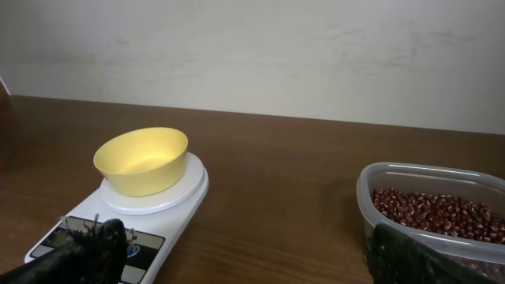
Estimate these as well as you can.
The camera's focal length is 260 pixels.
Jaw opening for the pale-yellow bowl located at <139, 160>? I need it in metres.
0.112 metres
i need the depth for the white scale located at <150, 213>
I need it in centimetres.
31.4 centimetres
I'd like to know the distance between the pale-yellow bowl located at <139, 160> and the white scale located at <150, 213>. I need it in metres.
0.106 metres
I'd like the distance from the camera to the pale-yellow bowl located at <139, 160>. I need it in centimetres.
38.8 centimetres
